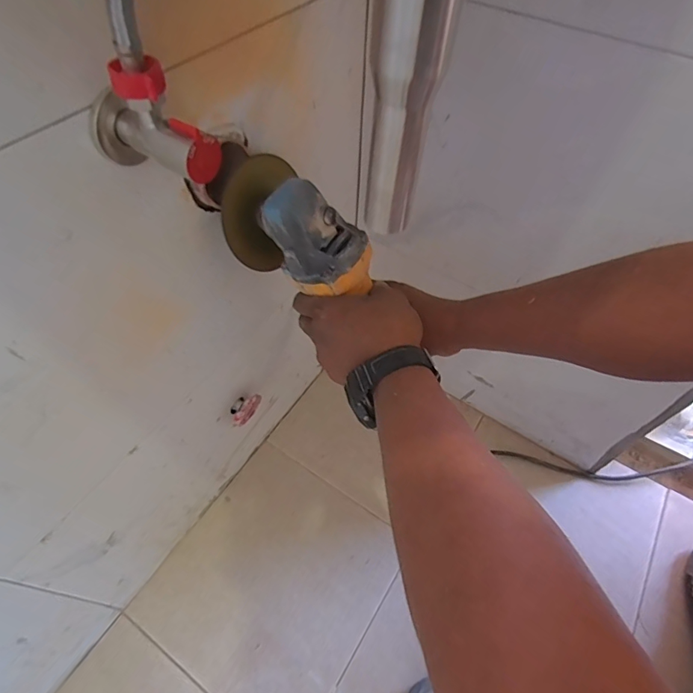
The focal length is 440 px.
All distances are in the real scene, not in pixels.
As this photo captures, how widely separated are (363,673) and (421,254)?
553mm

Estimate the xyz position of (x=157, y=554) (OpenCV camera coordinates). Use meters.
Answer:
(-0.259, 0.286, 0.601)

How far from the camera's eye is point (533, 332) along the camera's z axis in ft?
1.192

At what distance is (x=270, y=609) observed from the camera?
23.59 inches

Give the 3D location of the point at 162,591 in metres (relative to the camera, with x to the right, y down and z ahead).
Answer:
(-0.252, 0.335, 0.601)

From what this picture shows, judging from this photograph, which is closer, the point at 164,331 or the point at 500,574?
the point at 500,574

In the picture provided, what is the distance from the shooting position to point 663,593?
62.2 centimetres

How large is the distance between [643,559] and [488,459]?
58.6 cm

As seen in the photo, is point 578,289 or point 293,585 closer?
point 578,289

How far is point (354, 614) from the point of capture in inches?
23.99

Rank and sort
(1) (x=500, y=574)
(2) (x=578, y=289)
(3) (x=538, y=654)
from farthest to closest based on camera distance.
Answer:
1. (2) (x=578, y=289)
2. (1) (x=500, y=574)
3. (3) (x=538, y=654)

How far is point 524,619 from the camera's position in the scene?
183 millimetres

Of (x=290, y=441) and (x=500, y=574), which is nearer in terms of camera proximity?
(x=500, y=574)

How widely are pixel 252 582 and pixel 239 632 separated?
0.060 meters

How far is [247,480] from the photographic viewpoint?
0.694 metres

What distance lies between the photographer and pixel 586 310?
0.323 m

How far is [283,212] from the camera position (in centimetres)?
35.3

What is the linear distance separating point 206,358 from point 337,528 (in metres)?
0.357

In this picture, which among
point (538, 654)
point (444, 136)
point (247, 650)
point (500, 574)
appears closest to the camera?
point (538, 654)

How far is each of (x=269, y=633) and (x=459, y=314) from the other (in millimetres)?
500

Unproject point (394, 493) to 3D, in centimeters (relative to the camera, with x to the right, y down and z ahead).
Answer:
(3.0, 9.1, 27.2)

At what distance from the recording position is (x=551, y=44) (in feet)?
1.219

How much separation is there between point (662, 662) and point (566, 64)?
70.8 centimetres
